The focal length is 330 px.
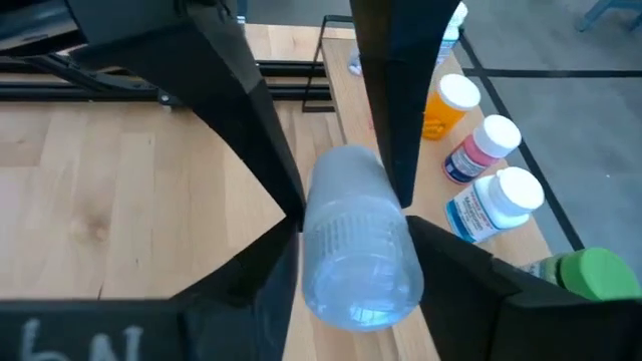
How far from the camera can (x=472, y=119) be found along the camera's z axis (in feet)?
1.329

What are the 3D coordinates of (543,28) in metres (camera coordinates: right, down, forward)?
(1.645, -1.105, 2.362)

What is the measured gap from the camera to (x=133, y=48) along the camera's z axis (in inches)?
2.78

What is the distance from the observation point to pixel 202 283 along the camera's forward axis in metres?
0.064

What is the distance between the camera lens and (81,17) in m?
0.065

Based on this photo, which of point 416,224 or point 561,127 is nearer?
point 416,224

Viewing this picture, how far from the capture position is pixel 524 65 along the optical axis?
2079mm

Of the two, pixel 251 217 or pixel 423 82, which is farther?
pixel 251 217

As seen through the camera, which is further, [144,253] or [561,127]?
[561,127]

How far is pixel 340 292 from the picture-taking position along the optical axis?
0.085 meters

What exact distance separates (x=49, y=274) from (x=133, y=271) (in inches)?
3.52

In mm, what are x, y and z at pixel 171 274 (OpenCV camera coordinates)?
(-184, 118, 393)

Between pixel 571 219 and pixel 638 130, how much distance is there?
38.66 inches

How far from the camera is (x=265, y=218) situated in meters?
0.451

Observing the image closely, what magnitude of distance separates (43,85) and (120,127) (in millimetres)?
124

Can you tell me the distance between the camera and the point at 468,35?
2133mm

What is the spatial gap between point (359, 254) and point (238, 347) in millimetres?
37

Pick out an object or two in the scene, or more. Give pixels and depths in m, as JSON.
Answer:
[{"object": "green-capped bottle", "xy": [592, 273], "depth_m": 0.220}]
